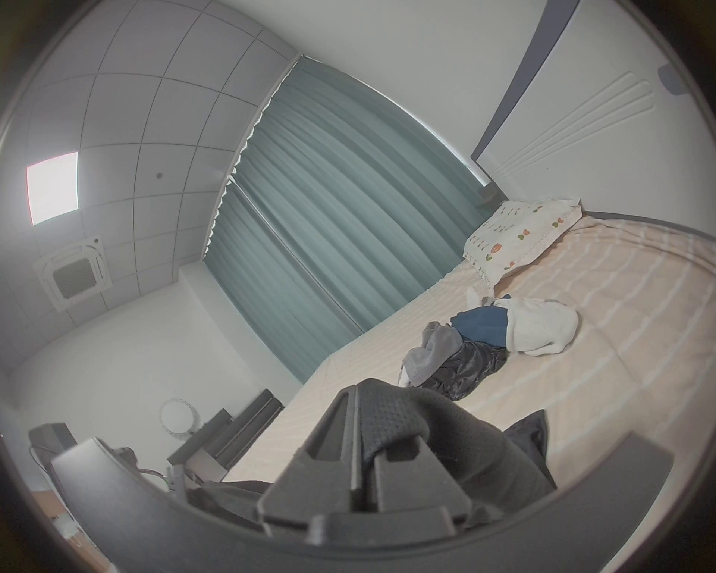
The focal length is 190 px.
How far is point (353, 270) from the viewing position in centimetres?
184.8

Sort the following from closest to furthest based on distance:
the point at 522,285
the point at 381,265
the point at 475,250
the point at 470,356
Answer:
the point at 470,356, the point at 522,285, the point at 475,250, the point at 381,265

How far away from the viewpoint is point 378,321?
1.939 m

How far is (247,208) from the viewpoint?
2.068 metres

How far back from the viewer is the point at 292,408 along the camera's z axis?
117.5 centimetres

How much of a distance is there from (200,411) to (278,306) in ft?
6.085

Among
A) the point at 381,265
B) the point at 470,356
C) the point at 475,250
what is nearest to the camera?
the point at 470,356

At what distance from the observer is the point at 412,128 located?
123.8 cm

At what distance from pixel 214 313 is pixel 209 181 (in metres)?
1.864

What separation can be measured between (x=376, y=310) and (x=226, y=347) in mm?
2282

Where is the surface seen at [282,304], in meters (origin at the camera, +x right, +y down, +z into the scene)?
(-0.953, 0.224, 2.379)

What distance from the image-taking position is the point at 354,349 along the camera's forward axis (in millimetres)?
1411

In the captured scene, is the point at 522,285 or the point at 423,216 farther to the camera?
the point at 423,216

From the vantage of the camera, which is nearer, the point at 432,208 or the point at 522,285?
the point at 522,285

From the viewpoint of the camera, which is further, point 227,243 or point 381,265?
point 227,243

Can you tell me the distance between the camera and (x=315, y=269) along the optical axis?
6.566 feet

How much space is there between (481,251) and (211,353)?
11.099 feet

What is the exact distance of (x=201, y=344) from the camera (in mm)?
2363

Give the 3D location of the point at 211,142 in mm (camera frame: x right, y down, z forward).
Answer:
(-1564, -1543, 1446)

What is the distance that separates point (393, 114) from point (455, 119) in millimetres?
774

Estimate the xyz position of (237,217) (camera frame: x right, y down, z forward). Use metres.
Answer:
(-1.548, -0.901, 2.177)

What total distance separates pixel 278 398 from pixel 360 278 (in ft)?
7.071

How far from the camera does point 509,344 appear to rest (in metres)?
0.313
